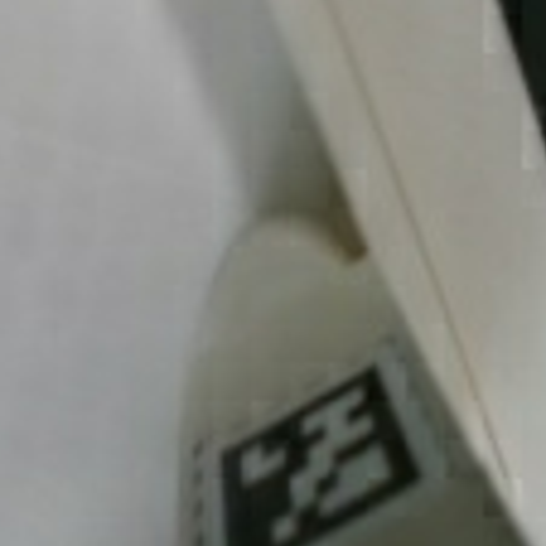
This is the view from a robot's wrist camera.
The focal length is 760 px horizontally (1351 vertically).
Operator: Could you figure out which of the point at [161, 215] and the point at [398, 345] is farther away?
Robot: the point at [161, 215]
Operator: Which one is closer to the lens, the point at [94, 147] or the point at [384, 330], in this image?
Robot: the point at [384, 330]
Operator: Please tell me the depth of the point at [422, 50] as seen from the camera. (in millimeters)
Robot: 114 mm
